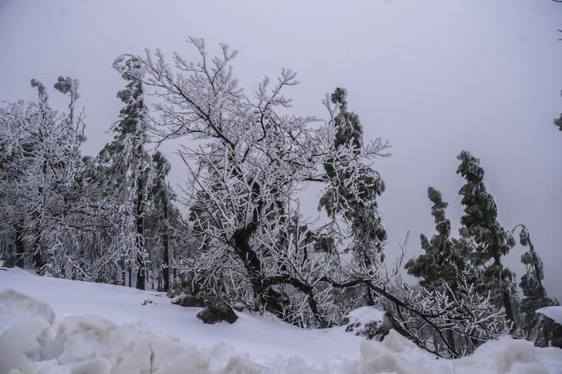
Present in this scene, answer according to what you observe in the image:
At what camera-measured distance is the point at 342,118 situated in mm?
12211

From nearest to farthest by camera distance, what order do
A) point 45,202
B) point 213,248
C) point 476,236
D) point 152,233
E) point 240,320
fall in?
point 240,320, point 213,248, point 45,202, point 476,236, point 152,233

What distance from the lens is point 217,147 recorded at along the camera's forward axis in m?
5.76

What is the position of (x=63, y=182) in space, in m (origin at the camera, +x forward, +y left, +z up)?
(11.94, 8.77, 0.19)

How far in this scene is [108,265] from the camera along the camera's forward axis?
45.1 feet

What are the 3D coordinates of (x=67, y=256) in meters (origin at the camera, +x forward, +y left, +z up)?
(11.86, 8.56, -2.79)

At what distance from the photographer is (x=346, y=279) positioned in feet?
19.6

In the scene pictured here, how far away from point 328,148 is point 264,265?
2286 mm

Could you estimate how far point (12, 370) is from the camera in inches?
65.8

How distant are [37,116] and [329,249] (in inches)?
487

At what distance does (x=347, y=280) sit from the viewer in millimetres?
5668

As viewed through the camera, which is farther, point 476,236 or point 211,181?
point 476,236

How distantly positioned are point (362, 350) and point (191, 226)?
334 centimetres

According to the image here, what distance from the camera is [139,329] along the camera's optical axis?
2.34 m

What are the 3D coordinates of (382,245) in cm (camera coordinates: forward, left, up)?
(1170, -400, -232)

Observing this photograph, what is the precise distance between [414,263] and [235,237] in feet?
55.8

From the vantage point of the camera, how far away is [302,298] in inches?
211

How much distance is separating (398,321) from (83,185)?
45.2 feet

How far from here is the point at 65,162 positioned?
11.8 meters

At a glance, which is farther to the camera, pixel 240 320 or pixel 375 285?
pixel 375 285

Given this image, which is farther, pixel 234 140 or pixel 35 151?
pixel 35 151

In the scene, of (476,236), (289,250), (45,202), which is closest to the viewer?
(289,250)

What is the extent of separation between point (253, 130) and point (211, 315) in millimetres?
3420
